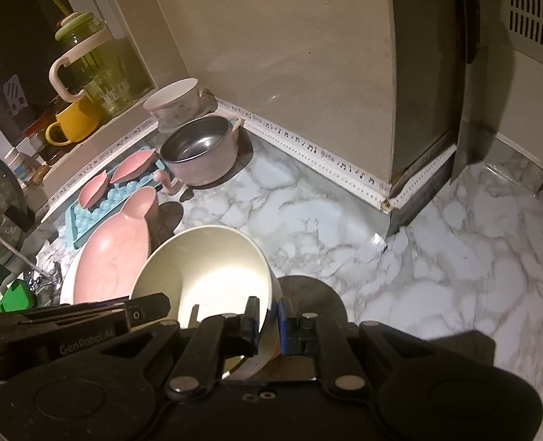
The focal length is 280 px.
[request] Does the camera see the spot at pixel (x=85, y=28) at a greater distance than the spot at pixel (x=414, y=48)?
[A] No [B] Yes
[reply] [B]
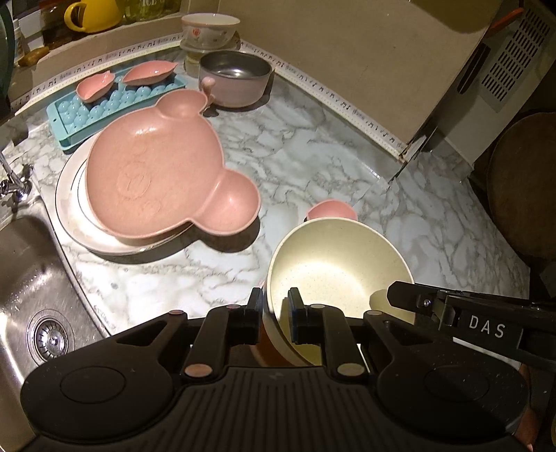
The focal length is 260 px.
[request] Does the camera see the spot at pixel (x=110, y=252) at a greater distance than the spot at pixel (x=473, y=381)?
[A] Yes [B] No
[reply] [A]
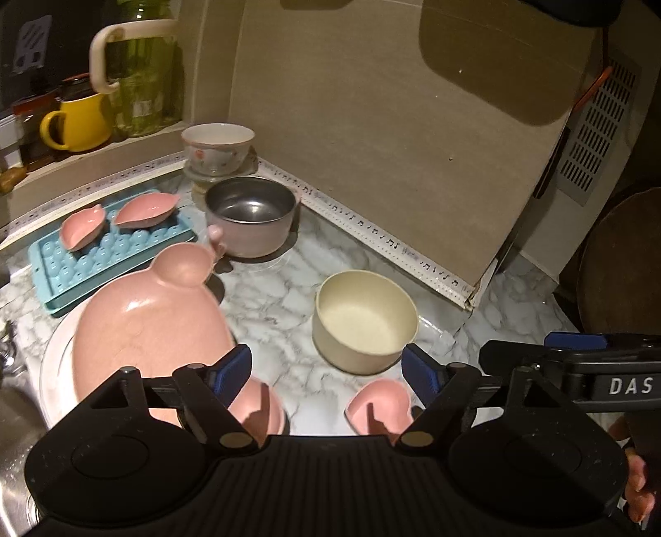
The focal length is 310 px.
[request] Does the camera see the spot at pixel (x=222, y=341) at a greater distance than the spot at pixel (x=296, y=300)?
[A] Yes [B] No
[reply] [B]
